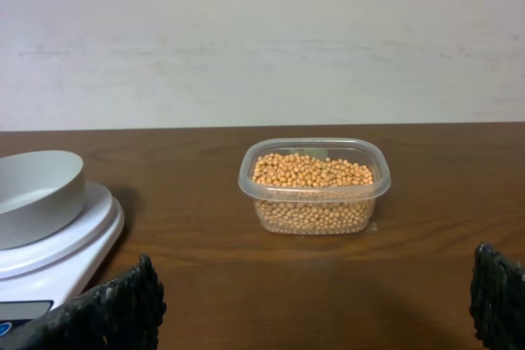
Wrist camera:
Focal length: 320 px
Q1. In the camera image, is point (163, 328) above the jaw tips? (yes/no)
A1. No.

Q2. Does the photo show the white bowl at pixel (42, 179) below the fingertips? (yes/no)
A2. No.

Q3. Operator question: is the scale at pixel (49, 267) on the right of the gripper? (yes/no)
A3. No.

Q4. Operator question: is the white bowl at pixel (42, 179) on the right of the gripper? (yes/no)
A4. No.

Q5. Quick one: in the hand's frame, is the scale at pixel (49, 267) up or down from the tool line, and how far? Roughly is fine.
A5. Down by 13 cm.

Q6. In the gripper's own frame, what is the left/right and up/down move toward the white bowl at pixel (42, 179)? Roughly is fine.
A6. Left by 30 cm; down by 8 cm.

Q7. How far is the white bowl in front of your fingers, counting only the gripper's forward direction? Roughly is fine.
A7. 24 cm.

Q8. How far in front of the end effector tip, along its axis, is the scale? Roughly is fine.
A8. 15 cm.

